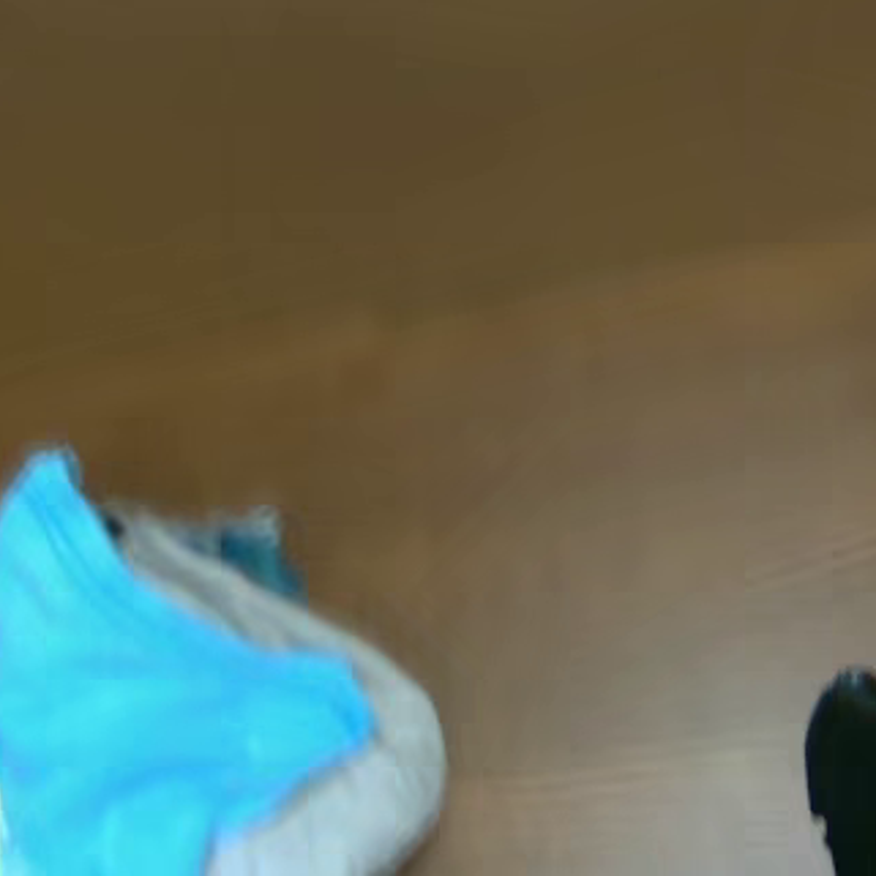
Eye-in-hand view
[INFO] the blue cloth located at <156, 727> distance (gripper tips): 360 millimetres
